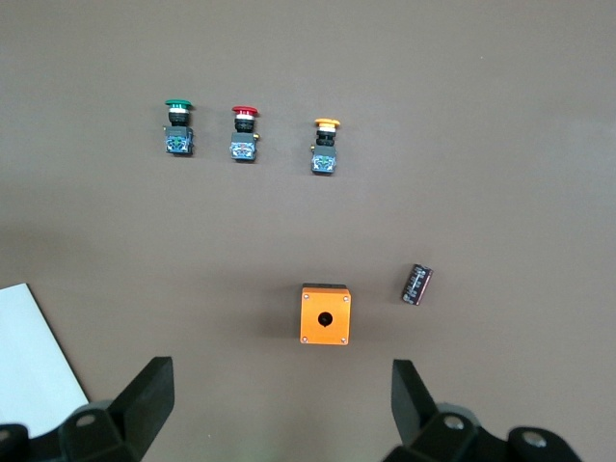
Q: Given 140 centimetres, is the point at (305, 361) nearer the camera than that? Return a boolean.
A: true
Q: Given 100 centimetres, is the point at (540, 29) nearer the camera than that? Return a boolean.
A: true
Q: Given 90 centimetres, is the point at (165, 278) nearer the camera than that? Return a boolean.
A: true
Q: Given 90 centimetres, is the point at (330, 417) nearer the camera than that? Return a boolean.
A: true
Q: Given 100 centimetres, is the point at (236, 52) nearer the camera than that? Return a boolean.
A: true
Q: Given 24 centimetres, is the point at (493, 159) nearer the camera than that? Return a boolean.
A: false
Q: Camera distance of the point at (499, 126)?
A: approximately 58.3 centimetres
